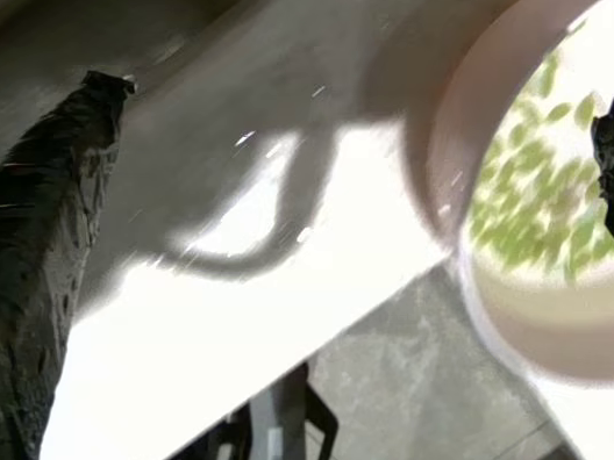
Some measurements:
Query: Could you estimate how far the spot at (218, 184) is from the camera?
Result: 22.7 cm.
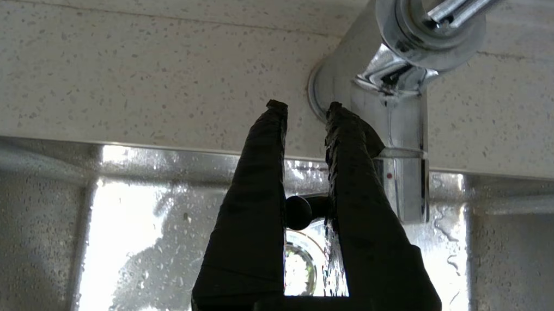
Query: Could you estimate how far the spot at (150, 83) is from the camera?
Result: 24.3 cm.
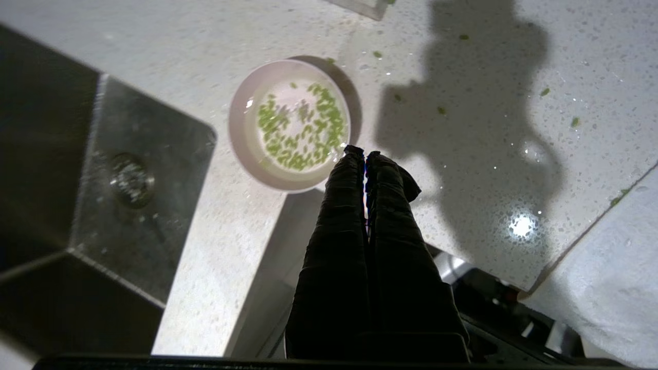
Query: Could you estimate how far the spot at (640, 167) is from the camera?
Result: 29.2 cm.
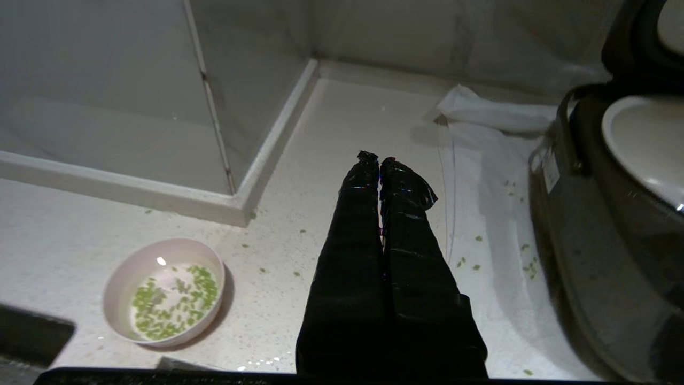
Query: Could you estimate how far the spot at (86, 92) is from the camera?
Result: 37.4 cm.
